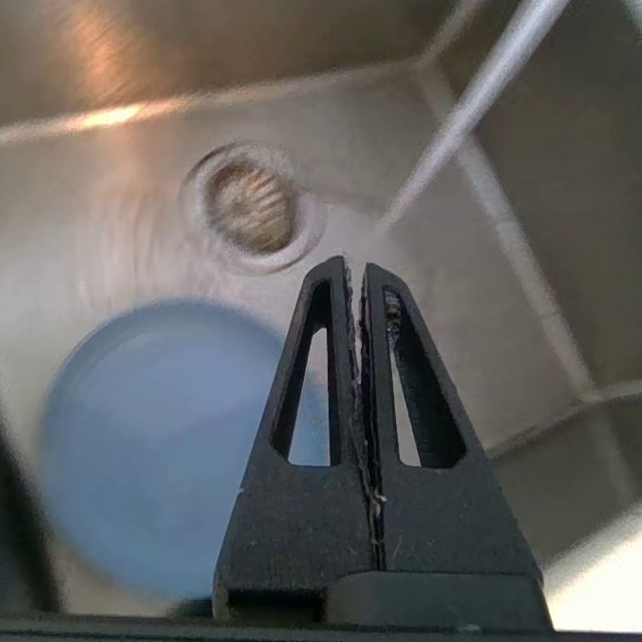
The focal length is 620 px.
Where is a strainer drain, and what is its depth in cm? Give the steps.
Location: (258, 217)
Edges: (214, 151), (291, 263)
Span in pixels = sqrt((291 - 214)**2 + (263 - 151)**2) = 136 px
Physical span ~ 11.2 cm
Depth = focal length * physical span / span in pixels = 620 * 11.2 / 136 = 51.1 cm
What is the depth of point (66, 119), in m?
0.464
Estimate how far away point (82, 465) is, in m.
0.405
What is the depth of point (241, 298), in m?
0.487
